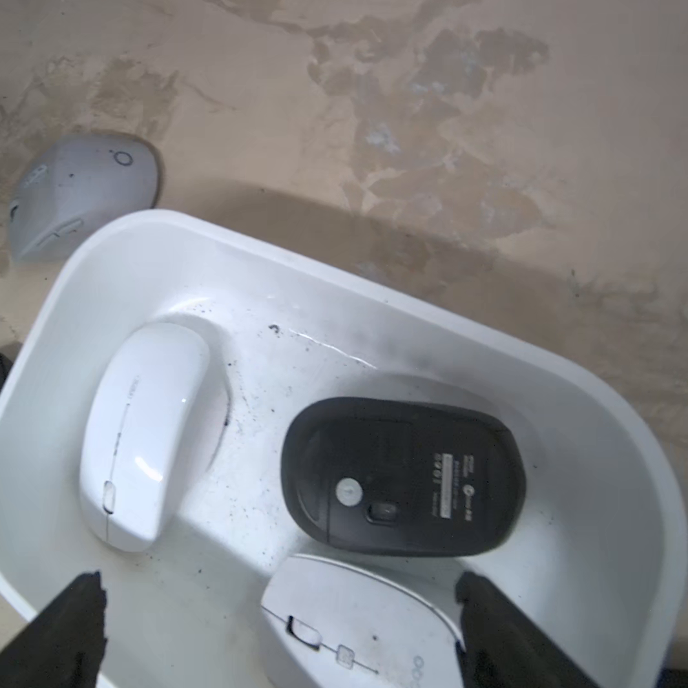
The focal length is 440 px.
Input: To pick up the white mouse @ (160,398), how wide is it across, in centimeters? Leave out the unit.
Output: 6.6
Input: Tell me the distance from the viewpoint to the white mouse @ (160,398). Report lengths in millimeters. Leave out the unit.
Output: 213
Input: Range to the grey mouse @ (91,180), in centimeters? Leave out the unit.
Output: 25.5
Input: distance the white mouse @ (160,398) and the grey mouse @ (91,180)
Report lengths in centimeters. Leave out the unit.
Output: 13.3
